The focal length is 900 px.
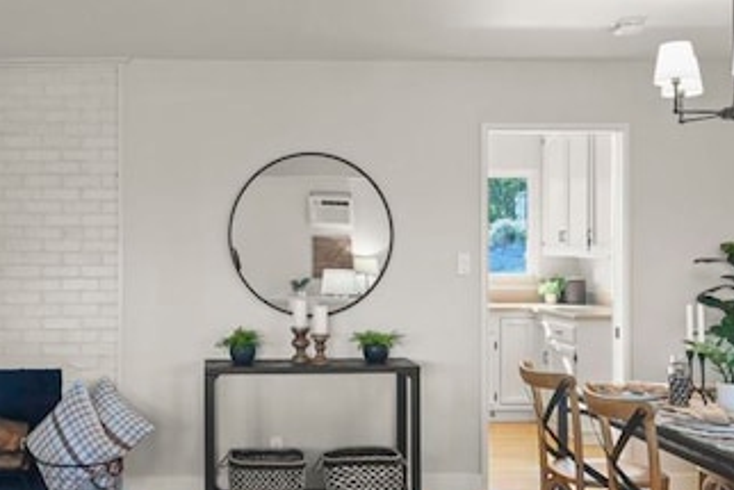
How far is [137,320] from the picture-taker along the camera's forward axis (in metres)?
5.04

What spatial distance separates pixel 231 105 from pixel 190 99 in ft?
0.78

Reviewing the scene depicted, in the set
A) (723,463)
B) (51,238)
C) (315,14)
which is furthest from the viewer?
(51,238)

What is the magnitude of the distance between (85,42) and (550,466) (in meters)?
3.05

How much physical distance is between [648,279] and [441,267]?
1.22 meters

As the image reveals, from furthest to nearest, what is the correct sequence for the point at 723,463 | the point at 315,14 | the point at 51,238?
1. the point at 51,238
2. the point at 315,14
3. the point at 723,463

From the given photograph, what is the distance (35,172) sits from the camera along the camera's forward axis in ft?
16.2

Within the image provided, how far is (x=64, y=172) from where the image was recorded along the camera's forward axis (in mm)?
4955

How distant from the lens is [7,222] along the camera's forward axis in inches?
193

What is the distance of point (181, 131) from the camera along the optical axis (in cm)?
509

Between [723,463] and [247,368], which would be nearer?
[723,463]

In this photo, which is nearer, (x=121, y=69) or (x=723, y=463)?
(x=723, y=463)

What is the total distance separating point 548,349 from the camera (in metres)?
7.12

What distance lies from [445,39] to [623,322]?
202 cm

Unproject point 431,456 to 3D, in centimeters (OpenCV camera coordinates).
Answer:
(36, 122, 534)

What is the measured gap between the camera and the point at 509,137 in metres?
7.87

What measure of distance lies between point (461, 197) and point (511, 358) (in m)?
2.34

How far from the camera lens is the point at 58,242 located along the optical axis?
195 inches

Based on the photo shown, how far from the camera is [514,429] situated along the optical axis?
23.3 ft

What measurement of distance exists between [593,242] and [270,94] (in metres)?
3.08

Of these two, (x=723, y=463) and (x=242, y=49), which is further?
(x=242, y=49)

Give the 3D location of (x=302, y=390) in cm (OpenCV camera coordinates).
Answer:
(-38, 85, 525)

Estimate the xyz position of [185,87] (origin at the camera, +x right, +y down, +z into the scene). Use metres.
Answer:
(-1.04, -0.90, 5.09)
